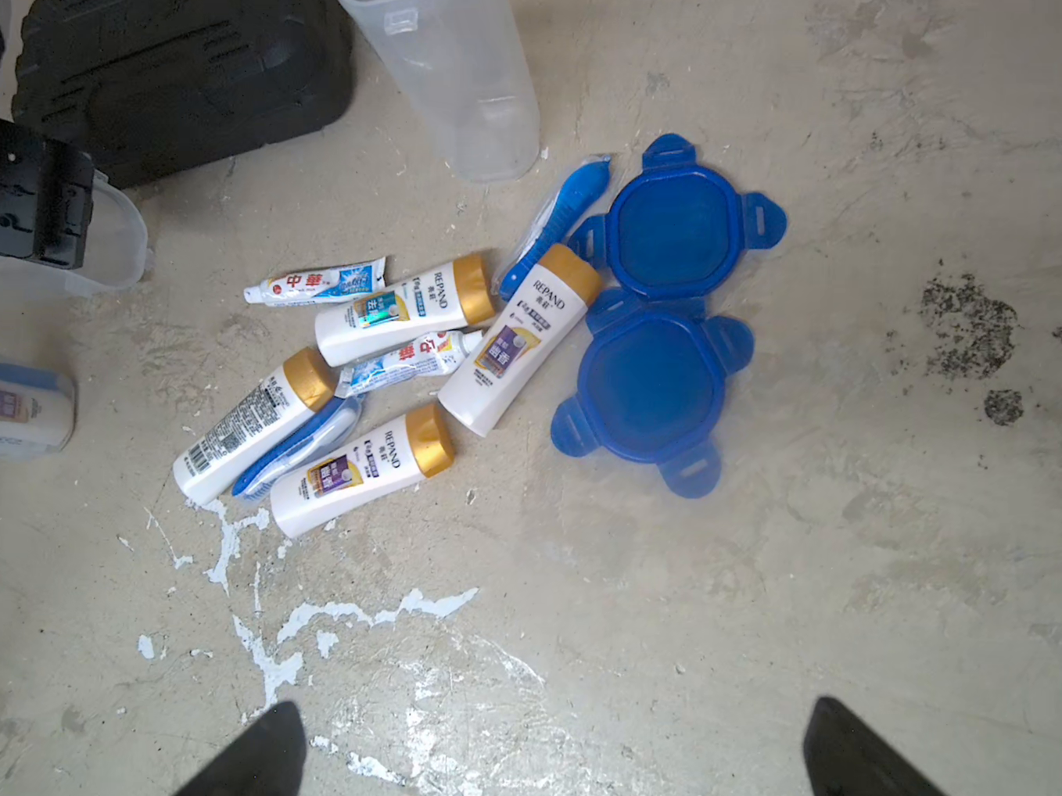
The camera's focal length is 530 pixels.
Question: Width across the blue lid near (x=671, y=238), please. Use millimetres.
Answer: 86 mm

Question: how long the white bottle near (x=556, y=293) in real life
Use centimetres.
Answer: 11.8 cm

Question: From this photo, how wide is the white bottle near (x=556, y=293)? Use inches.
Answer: 1.4 in

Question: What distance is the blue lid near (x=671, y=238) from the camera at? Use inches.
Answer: 12.9 in

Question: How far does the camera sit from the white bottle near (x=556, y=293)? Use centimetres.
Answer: 31.9 cm

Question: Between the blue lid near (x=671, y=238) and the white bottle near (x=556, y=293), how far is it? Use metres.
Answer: 0.080 m

